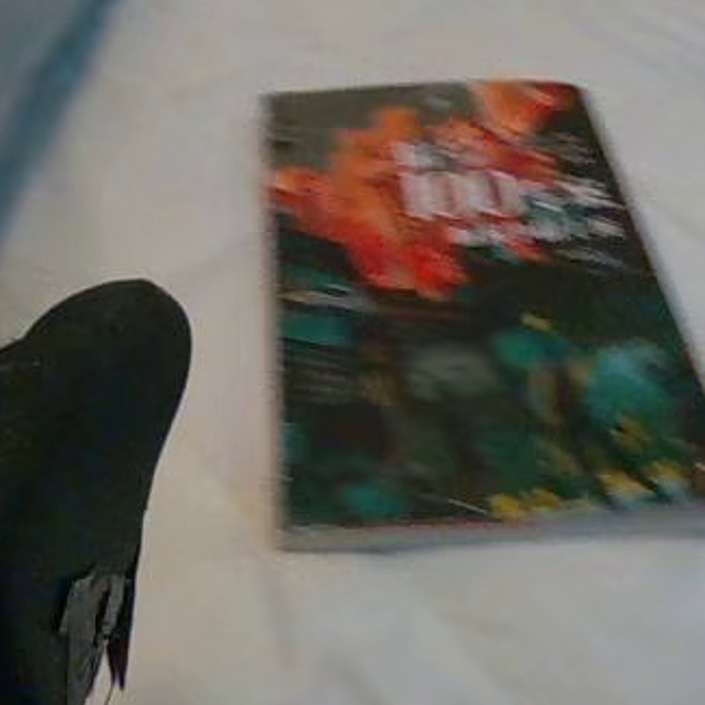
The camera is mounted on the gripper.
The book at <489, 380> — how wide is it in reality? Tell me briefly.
Something like 135 mm.

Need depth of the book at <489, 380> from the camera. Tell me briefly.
Looks like 282 mm.

